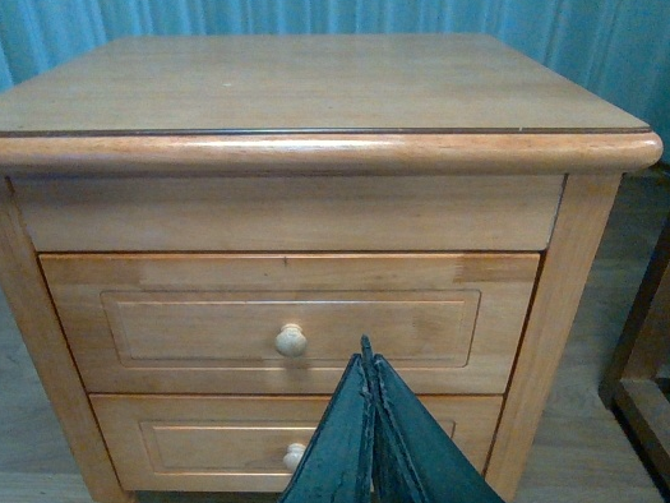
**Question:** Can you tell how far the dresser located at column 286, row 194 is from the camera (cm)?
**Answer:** 34.6 cm.

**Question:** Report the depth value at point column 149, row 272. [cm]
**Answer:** 37.6 cm.

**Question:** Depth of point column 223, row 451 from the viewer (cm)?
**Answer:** 48.9 cm.

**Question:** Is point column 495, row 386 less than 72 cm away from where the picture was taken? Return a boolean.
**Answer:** True

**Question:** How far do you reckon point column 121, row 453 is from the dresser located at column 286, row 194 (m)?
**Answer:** 0.331 m.

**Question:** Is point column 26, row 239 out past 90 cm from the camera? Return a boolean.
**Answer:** False

